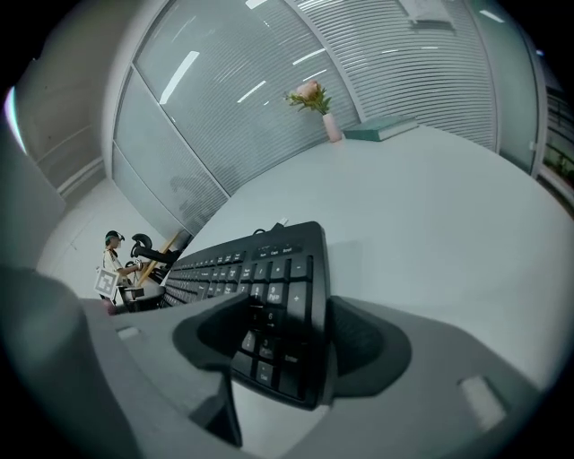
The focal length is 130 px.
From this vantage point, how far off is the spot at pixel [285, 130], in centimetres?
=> About 70.8 cm
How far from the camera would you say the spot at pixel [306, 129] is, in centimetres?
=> About 68.0 cm
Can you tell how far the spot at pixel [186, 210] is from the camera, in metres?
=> About 1.477 m
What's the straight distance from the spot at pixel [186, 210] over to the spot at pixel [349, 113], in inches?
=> About 74.6 in
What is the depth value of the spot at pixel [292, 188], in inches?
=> About 15.3 in
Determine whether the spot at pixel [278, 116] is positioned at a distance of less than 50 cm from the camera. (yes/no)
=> No
